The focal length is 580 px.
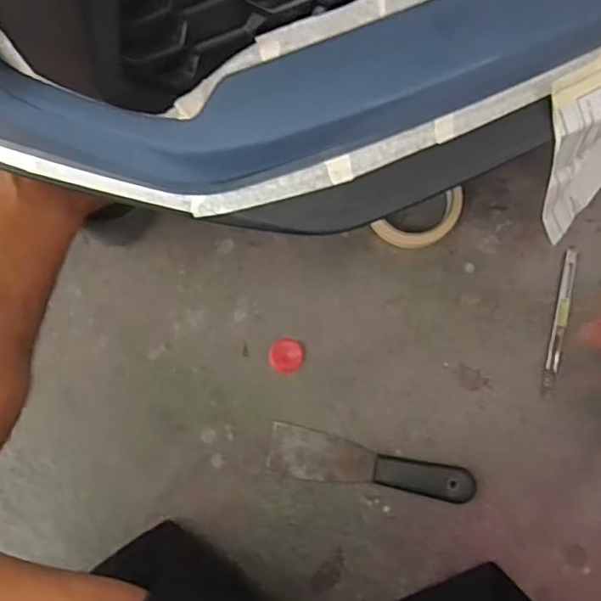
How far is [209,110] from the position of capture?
0.354 meters

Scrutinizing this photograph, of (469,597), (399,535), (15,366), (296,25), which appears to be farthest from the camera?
(399,535)

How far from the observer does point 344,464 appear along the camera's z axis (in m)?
0.571

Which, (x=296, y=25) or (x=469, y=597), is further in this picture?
(x=469, y=597)

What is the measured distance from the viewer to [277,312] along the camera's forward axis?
598 millimetres

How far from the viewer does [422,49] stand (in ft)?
1.199

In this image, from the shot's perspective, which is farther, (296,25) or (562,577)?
(562,577)

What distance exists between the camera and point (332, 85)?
1.200 ft

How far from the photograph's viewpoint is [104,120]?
1.081ft

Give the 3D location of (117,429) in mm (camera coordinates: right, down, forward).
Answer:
(-185, 131, 585)

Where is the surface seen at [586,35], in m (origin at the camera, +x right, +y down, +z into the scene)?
(0.192, -0.177, 0.387)

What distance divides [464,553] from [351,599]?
4.68 inches

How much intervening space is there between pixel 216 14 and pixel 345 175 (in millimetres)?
131

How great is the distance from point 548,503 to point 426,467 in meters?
0.125

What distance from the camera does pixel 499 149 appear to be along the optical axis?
1.376 ft

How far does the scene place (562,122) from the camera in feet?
1.355

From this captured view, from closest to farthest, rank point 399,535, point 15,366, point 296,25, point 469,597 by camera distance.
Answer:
point 296,25, point 15,366, point 469,597, point 399,535

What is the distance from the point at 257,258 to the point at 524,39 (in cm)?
32.4

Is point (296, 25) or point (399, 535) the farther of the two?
point (399, 535)

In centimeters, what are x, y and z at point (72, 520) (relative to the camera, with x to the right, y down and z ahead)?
(-22.6, 21.8, 57.3)

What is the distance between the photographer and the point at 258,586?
55.8cm

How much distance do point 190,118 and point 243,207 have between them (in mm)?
77

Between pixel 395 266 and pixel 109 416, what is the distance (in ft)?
1.083
